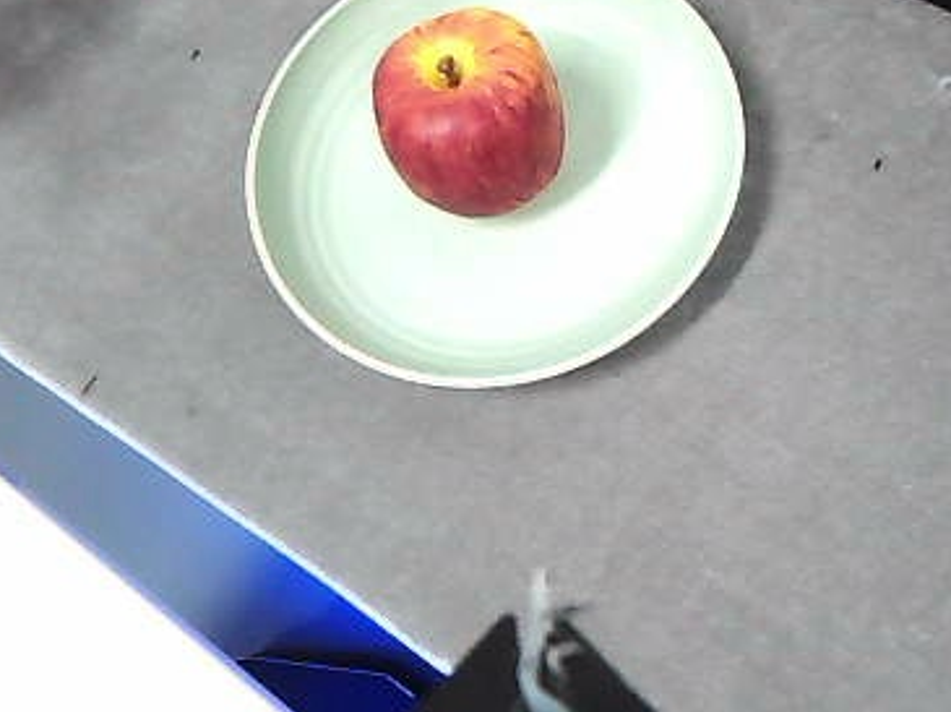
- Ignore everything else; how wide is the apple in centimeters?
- 6.6 cm
